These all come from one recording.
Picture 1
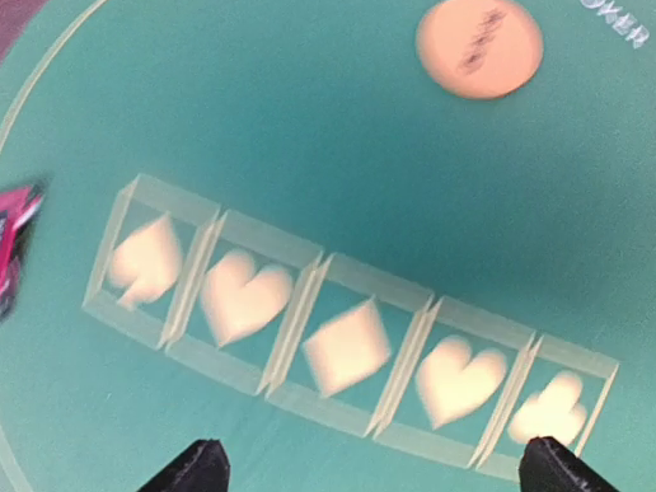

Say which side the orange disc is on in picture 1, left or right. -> right
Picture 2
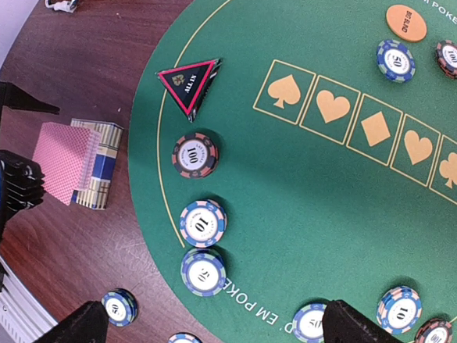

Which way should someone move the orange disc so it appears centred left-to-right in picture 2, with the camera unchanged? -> left
